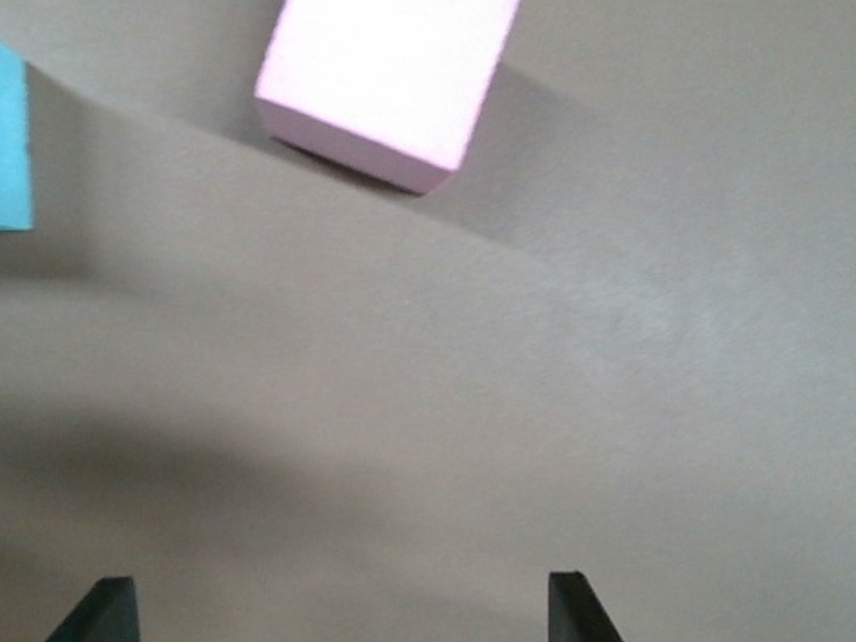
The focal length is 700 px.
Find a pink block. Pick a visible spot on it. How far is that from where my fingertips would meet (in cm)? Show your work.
Where the fingertips would meet: at (345, 585), depth ≈ 16.4 cm
Pink block: at (396, 22), depth ≈ 20.1 cm
Ahead = object depth − fingertip depth = 20.1 − 16.4 = 3.7 cm
Right of the fingertips ≈ 1.2 cm
Down from the fingertips ≈ -14.9 cm
Total distance = √(ahead² + right² + down²) = √(3.7² + 1.2² + (-14.9)²) = 15.4 cm
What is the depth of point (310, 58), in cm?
20.0
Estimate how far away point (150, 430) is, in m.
0.258
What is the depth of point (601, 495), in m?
0.276
